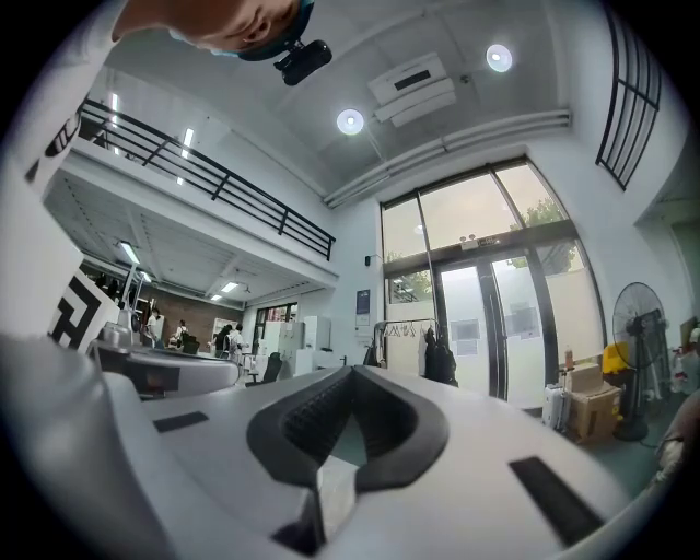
If I drew a straight line from the surface at <220, 181> to the surface at <284, 136>, how long would it be? [feet]
7.3 ft
The surface at <220, 181> or the surface at <284, 136>, which one's closer?
the surface at <220, 181>
what depth is the surface at <205, 312> at
[feet]
16.5 ft
whether the surface at <350, 196> is farther from the viewer than the surface at <496, 230>
yes
distance from camera to the surface at <336, 318>? [feet]
10.9 ft
Please tell me the depth of the surface at <306, 360> as seen from the camera. [feet]
9.2 ft
